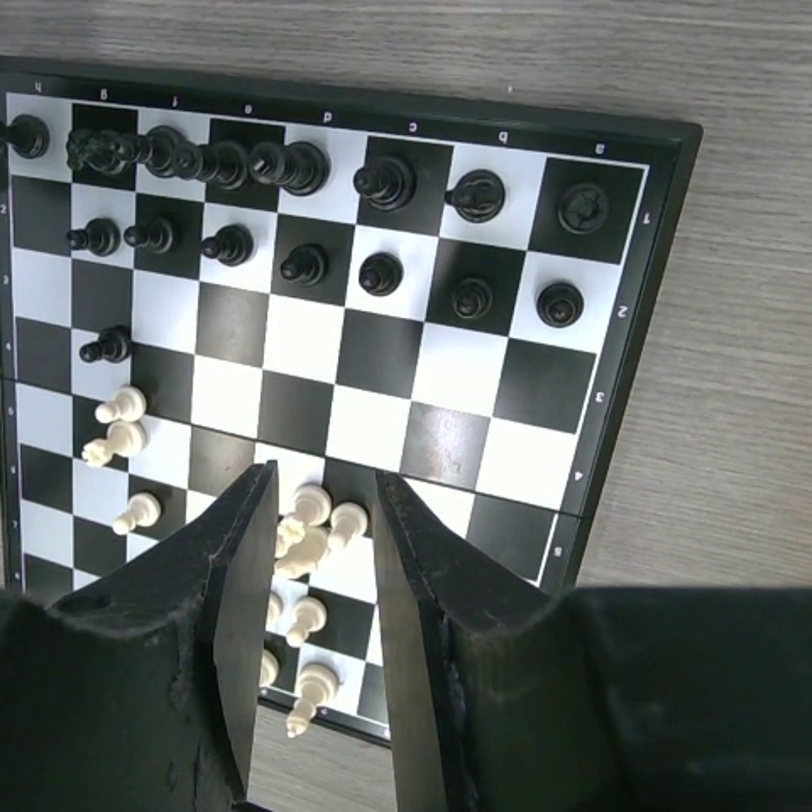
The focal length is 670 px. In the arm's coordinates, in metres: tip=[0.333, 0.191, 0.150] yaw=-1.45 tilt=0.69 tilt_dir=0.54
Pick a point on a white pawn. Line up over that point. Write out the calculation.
White pawn: pixel (318, 684)
Spot straight below the gripper: (423, 380)
Gap right in the picture ≈ -0.042 m
Gap up in the picture ≈ -0.147 m
Picture right, in the arm's axes = (cos(yaw), sin(yaw)) = (cos(-1.45), sin(-1.45)) = (0.121, -0.993)
Picture up, in the arm's axes = (-sin(yaw), cos(yaw)) = (0.993, 0.121)
Move = gap right * picture right + gap up * picture up = -0.042 * (0.121, -0.993) + (-0.147) * (0.993, 0.121) = (-0.151, 0.024) m
New position = tip + move = (0.333, 0.191) + (-0.151, 0.024) = (0.182, 0.215) m
Length of the move = sqrt((-0.151)^2 + 0.024^2) = 0.153 m
Already lined up (within 0.02 m)? 0.153 >= 0.02, so no
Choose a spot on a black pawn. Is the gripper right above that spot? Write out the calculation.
Black pawn: pixel (383, 271)
Spot straight below the gripper: (423, 380)
Gap right in the picture ≈ -0.014 m
Gap up in the picture ≈ 0.041 m
Picture right, in the arm's axes = (cos(yaw), sin(yaw)) = (cos(-1.45), sin(-1.45)) = (0.121, -0.993)
Picture up, in the arm's axes = (-sin(yaw), cos(yaw)) = (0.993, 0.121)
Move = gap right * picture right + gap up * picture up = -0.014 * (0.121, -0.993) + 0.041 * (0.993, 0.121) = (0.039, 0.019) m
New position = tip + move = (0.333, 0.191) + (0.039, 0.019) = (0.372, 0.210) m
Length of the move = sqrt(0.039^2 + 0.019^2) = 0.043 m
Lined up (within 0.02 m)? 0.043 >= 0.02, so no
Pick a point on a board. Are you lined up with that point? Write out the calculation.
Board: pixel (334, 381)
Spot straight below the gripper: (423, 380)
Gap right in the picture ≈ -0.036 m
Gap up in the picture ≈ -0.004 m
Picture right, in the arm's axes = (cos(yaw), sin(yaw)) = (cos(-1.45), sin(-1.45)) = (0.121, -0.993)
Picture up, in the arm's axes = (-sin(yaw), cos(yaw)) = (0.993, 0.121)
Move = gap right * picture right + gap up * picture up = -0.036 * (0.121, -0.993) + (-0.004) * (0.993, 0.121) = (-0.008, 0.035) m
New position = tip + move = (0.333, 0.191) + (-0.008, 0.035) = (0.325, 0.226) m
Length of the move = sqrt((-0.008)^2 + 0.035^2) = 0.036 m
Lined up (within 0.02 m)? 0.036 >= 0.02, so no
